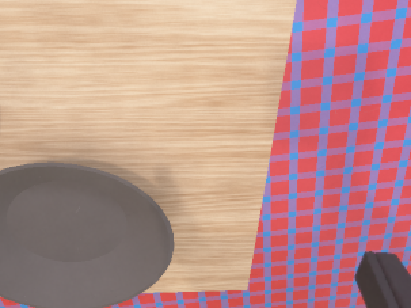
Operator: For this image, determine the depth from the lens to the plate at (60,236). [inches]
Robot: That's 12.4 in.
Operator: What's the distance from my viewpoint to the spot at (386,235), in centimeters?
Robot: I'd estimate 35.3 cm.
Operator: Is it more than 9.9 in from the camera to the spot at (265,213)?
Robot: Yes
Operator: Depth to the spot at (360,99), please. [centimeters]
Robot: It's 26.8 cm away.
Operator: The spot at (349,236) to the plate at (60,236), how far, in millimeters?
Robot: approx 213 mm
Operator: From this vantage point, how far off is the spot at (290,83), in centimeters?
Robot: About 25.6 cm.
